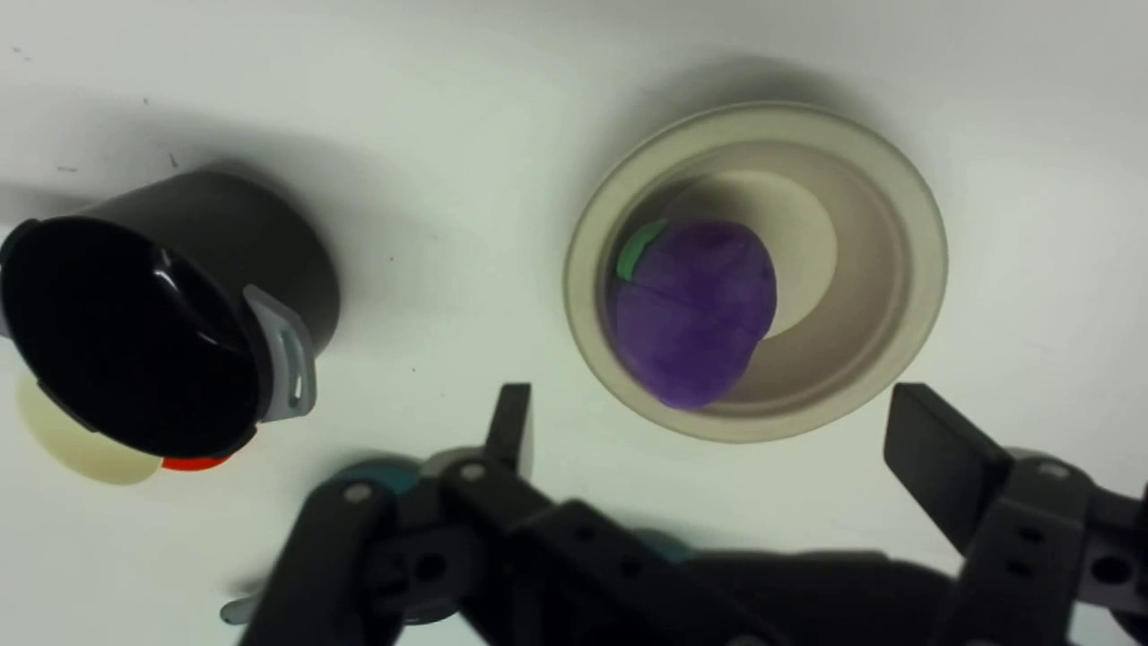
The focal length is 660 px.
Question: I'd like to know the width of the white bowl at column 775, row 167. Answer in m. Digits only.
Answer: 0.157

